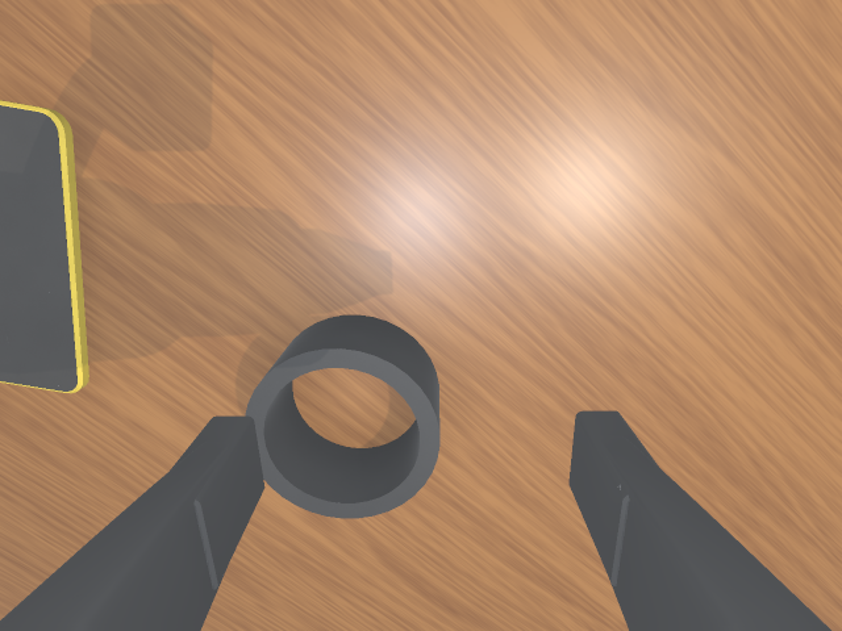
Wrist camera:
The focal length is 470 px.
(1) What is the distance between the camera and the phone? I need it in cm. Round it. Digits only.
Solution: 24
(2) How far do the fingertips need to slide left or right to match up with the phone? I need it in cm. Round it. Digits only. Count left as positive.
Solution: +20
(3) What side-to-side motion aligns the claw with the roll of tape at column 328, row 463? I need it in cm. Round it. Digits only. Use signs: + is left.
Solution: +5
